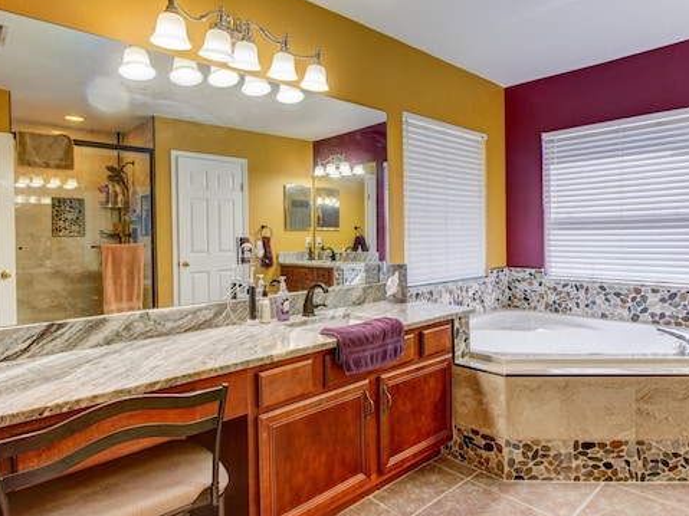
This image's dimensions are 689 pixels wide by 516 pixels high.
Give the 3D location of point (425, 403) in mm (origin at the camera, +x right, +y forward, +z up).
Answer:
(415, 2404, -754)

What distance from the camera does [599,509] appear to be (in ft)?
6.93

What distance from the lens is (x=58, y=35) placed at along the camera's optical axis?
5.54ft

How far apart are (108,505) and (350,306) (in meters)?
1.66

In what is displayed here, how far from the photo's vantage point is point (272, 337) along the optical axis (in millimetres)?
1968

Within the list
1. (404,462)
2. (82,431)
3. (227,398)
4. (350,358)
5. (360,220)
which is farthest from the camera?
(360,220)

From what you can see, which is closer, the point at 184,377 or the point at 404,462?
the point at 184,377

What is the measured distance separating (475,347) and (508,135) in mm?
1970

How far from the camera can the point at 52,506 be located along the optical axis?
1268 mm

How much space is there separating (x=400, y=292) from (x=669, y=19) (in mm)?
2325

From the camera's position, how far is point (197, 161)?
6.87 ft

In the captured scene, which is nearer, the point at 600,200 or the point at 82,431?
the point at 82,431

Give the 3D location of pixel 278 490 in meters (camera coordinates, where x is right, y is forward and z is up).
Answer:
(-0.26, 1.77, -0.90)

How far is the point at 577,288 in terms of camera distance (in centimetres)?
361

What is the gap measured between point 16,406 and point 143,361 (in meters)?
0.44

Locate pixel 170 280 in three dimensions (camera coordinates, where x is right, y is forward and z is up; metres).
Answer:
(-0.77, 1.99, -0.10)

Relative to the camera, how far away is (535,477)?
2364 millimetres

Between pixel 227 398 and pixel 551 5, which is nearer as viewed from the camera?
pixel 227 398

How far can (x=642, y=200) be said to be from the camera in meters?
3.32

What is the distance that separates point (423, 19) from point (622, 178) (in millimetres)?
1892

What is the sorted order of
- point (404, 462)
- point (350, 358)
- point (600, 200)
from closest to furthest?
point (350, 358) < point (404, 462) < point (600, 200)

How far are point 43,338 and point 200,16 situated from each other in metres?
1.54

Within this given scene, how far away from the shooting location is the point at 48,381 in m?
1.36
